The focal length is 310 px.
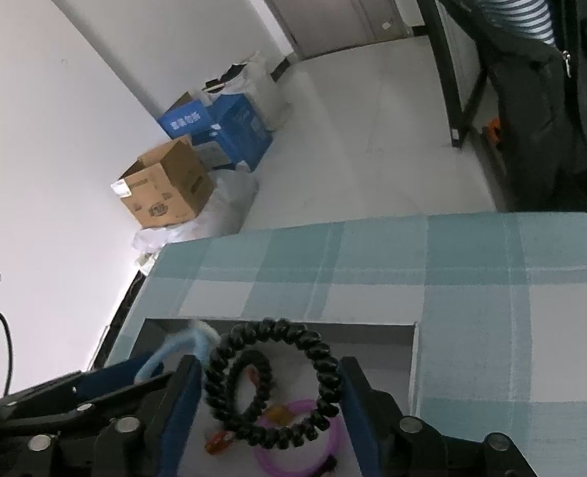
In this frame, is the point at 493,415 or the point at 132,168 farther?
the point at 132,168

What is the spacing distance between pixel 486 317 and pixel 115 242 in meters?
1.107

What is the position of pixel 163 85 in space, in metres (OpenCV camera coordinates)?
(-0.557, -0.705, 1.201)

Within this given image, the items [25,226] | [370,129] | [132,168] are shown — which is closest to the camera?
[25,226]

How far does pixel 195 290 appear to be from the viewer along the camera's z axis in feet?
0.957

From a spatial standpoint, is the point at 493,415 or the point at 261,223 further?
the point at 261,223

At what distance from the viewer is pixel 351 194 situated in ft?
3.067

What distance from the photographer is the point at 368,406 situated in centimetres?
8.0

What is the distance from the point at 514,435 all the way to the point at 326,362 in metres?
0.121

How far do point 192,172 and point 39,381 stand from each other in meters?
0.859

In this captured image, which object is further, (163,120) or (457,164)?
(163,120)

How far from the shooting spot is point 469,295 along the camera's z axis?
0.176 metres

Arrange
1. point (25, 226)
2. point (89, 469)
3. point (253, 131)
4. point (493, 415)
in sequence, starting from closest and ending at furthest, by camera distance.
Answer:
1. point (89, 469)
2. point (493, 415)
3. point (25, 226)
4. point (253, 131)

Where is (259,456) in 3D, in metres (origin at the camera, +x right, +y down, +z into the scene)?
(-0.019, 0.129, 0.154)

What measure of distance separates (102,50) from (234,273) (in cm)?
123.7

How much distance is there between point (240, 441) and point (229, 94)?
4.324ft

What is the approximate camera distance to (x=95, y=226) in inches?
36.14

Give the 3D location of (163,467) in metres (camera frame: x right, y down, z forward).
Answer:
(-0.031, 0.054, 0.055)

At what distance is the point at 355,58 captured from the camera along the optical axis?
1.764m

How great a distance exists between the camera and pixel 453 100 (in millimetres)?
742

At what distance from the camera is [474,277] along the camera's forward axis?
183 mm

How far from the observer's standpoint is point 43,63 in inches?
27.26

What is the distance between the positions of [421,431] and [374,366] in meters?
0.098
